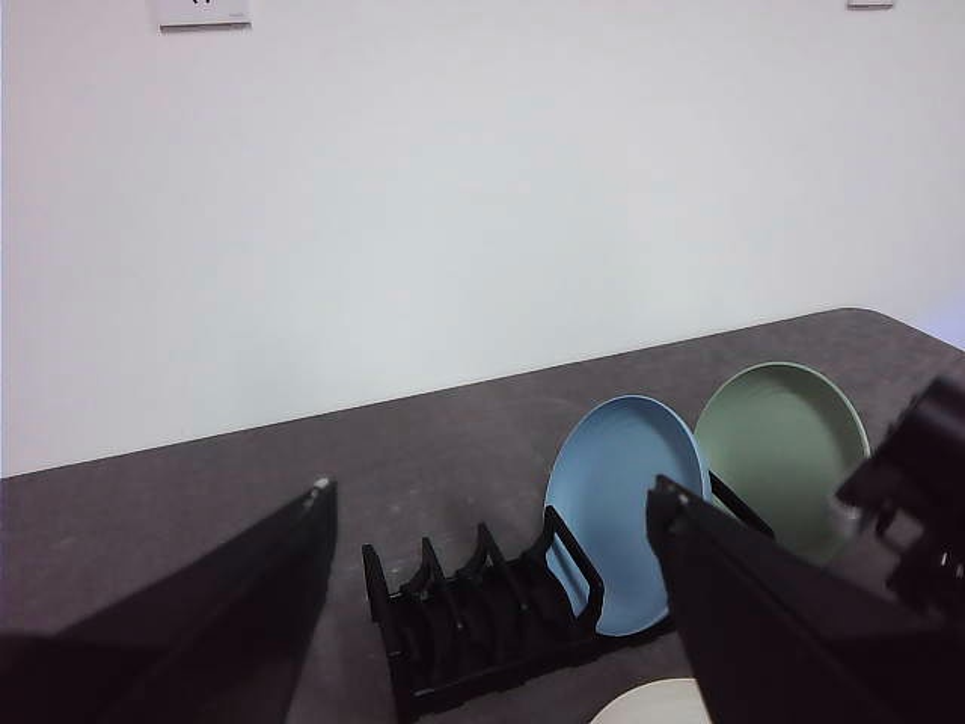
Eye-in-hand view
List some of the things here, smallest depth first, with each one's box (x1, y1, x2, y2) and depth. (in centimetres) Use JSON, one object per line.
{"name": "black dish rack", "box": [362, 475, 774, 724], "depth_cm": 57.4}
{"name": "blue plate", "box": [546, 395, 710, 637], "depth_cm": 64.1}
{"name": "green plate", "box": [695, 362, 870, 564], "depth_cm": 65.3}

